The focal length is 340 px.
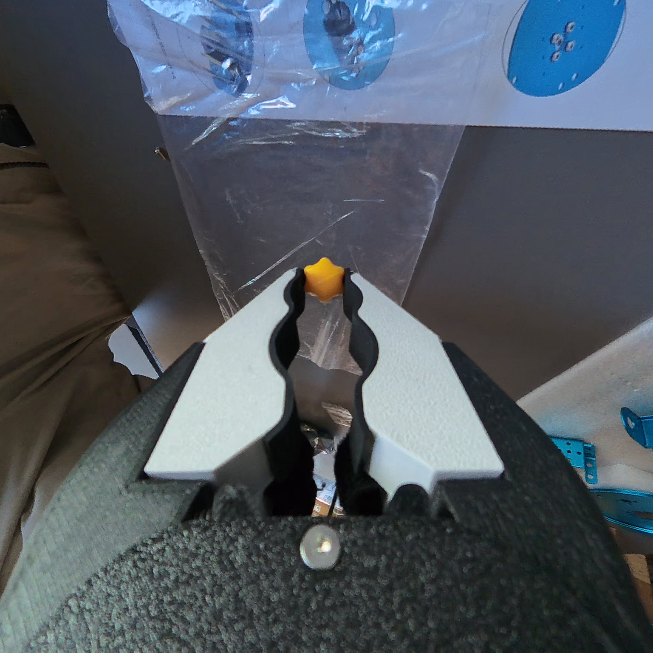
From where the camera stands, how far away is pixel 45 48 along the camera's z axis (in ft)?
0.634

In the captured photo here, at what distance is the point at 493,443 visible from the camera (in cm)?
6.9

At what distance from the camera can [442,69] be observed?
0.136 meters

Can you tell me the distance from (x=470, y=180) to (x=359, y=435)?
14.8 cm

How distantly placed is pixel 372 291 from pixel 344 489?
551mm

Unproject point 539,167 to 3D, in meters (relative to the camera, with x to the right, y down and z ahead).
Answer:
(0.097, -0.073, 0.152)

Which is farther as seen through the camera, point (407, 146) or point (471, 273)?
point (471, 273)

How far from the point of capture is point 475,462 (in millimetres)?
66

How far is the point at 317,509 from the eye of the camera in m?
0.691

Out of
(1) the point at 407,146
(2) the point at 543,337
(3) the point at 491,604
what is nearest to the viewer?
(3) the point at 491,604

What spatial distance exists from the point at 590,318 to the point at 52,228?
455 mm

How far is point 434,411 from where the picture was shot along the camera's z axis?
2.99 inches

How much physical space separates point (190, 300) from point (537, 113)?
0.336 meters

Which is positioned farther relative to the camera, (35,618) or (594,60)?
(594,60)

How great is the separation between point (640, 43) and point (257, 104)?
0.517ft

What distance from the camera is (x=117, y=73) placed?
18.9 centimetres

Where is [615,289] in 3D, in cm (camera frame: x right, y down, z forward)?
(15.9, -2.1, 18.6)

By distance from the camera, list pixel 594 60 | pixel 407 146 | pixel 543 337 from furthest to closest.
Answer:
pixel 543 337 → pixel 407 146 → pixel 594 60

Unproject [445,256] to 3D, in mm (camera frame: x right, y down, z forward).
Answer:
(73, -43, 208)

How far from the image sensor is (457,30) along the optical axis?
12.4cm

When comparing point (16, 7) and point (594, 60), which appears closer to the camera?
point (594, 60)

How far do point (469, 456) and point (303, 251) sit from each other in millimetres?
204

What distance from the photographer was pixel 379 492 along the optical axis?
1.235ft
